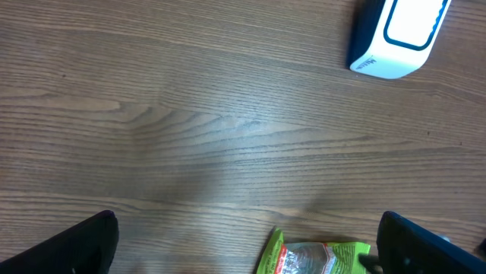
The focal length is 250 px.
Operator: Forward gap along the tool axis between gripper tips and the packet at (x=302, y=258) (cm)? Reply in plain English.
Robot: About 17.6 centimetres along the axis.
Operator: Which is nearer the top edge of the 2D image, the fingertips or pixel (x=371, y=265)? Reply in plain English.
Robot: The fingertips are nearer the top of the 2D image than pixel (x=371, y=265).
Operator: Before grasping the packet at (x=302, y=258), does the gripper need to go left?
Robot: No.
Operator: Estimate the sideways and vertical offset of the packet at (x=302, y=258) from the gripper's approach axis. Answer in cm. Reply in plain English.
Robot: Move the gripper 8.6 centimetres to the right and 24.6 centimetres down.
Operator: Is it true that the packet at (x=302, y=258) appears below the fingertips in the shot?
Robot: Yes.
